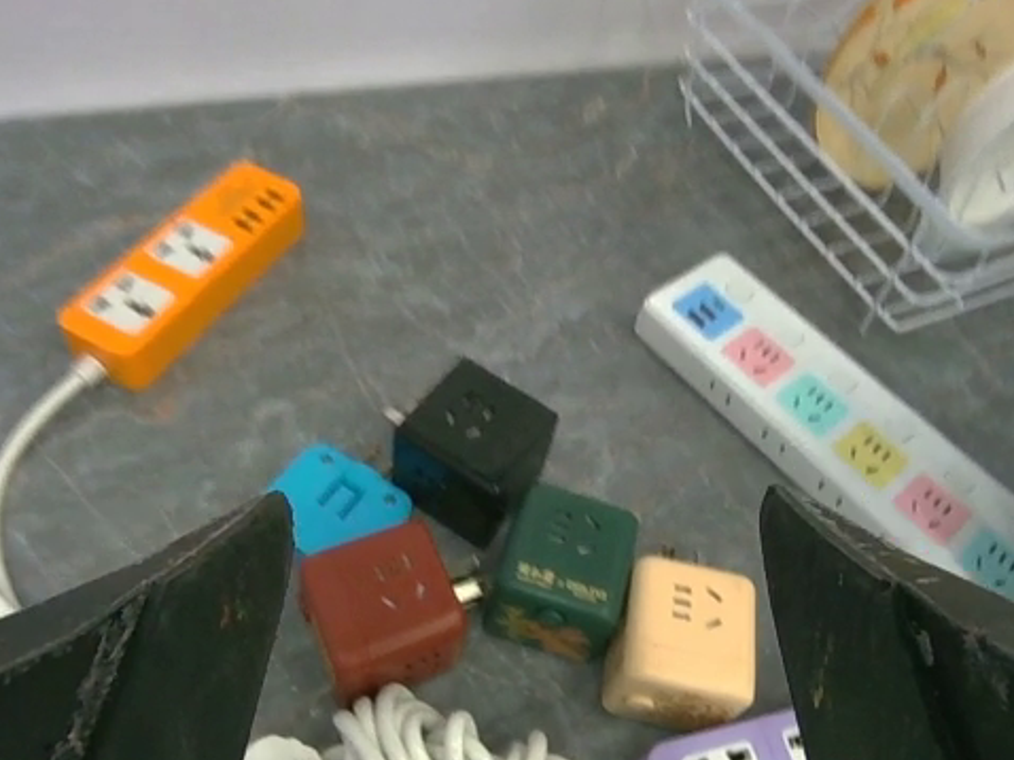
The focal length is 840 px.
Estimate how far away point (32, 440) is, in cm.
41.9
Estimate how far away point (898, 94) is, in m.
0.59
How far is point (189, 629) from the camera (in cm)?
10.6
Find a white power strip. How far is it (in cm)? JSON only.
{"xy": [788, 389], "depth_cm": 48.0}
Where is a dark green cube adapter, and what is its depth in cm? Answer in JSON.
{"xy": [561, 576], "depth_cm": 36.0}
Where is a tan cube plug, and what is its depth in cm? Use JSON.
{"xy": [684, 654], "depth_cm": 34.7}
